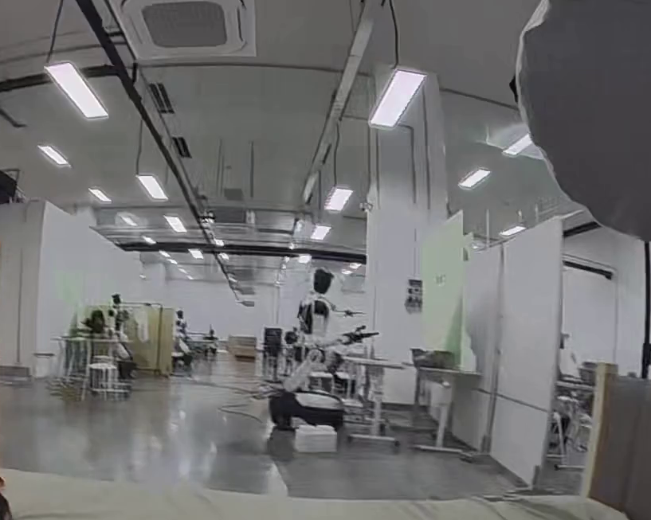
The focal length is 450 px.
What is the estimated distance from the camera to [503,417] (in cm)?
322.7

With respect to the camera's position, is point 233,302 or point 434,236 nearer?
point 434,236

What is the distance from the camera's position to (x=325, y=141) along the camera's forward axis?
281.57 inches

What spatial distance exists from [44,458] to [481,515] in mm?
2855

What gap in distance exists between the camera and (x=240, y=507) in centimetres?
82.5

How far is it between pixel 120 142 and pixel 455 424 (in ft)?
20.748

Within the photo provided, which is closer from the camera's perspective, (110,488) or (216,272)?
(110,488)

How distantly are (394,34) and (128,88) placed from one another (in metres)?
3.071

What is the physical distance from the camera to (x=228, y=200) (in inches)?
317.96

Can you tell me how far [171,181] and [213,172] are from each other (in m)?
0.777

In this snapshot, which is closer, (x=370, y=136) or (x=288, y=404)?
(x=288, y=404)

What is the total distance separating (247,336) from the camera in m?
7.117

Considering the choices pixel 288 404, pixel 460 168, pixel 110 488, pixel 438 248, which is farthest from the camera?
pixel 460 168

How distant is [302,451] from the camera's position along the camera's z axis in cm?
328.2

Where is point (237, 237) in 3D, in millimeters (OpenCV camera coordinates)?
(-1500, -406, 7812)

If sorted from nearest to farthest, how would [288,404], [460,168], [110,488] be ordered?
[110,488]
[288,404]
[460,168]

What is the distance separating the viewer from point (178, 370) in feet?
21.445

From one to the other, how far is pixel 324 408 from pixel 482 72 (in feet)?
16.283

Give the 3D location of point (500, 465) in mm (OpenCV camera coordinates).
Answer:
(1449, 1474, 3189)

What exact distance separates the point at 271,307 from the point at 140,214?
284.6 centimetres

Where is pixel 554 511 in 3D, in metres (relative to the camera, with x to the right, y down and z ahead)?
(0.611, 0.556, 0.937)

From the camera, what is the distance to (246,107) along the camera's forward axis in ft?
22.637

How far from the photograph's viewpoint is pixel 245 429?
390.0 centimetres
